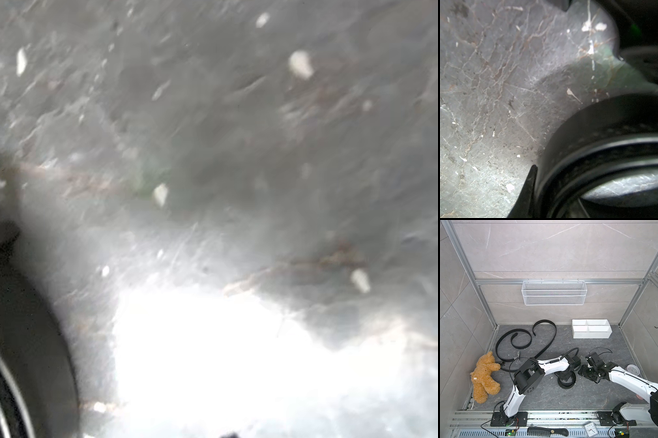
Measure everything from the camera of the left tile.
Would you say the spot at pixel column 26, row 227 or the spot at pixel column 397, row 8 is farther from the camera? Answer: the spot at pixel column 26, row 227
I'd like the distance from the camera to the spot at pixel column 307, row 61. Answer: 122 millimetres
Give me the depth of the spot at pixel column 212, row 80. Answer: 126 millimetres
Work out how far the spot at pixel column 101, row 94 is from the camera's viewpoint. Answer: 132 millimetres
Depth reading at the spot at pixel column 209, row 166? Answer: 132 millimetres
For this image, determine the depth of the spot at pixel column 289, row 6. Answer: 120 millimetres
